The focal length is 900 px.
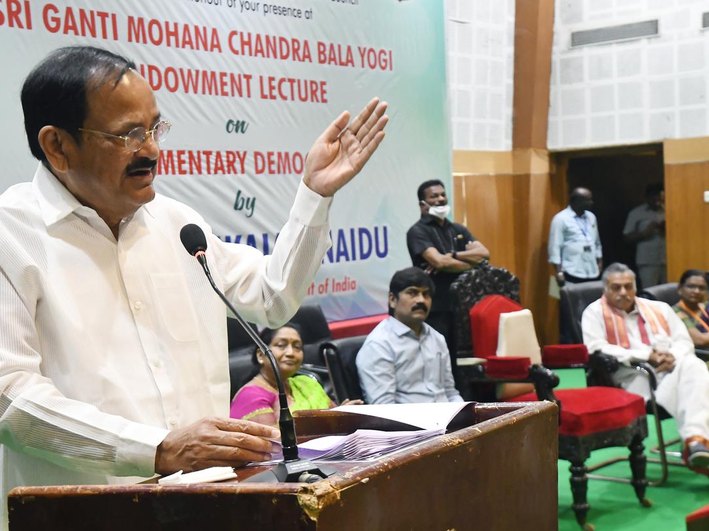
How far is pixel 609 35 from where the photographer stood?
8.70 m

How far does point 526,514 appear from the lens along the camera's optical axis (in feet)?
4.18

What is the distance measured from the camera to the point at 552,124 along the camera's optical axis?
9021 millimetres

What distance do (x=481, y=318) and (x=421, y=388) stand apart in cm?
72

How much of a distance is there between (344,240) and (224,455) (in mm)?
4626

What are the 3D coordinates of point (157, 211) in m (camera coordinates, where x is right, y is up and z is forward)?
(-0.36, 0.10, 1.66)

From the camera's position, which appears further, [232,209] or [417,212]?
[417,212]

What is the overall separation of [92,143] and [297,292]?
0.45m

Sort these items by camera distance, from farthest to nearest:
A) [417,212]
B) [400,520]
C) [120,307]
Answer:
[417,212], [120,307], [400,520]

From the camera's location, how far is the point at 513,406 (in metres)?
1.33

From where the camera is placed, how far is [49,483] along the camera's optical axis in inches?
56.5

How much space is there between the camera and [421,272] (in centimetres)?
425

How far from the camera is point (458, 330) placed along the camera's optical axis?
465 centimetres

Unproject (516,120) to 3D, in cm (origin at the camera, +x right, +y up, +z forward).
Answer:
(157, 140, 871)

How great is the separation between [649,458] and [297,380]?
7.81ft

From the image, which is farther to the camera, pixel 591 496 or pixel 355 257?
pixel 355 257

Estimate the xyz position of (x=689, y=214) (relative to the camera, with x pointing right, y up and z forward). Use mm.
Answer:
(3138, 476, 8440)

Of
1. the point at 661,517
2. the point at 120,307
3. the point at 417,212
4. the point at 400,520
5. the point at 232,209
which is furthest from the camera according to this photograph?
the point at 417,212

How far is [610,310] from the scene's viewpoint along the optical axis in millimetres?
5054

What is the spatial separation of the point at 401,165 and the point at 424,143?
0.32 metres

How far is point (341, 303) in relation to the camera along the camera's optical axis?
5816 millimetres

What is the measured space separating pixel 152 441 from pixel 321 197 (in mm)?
523
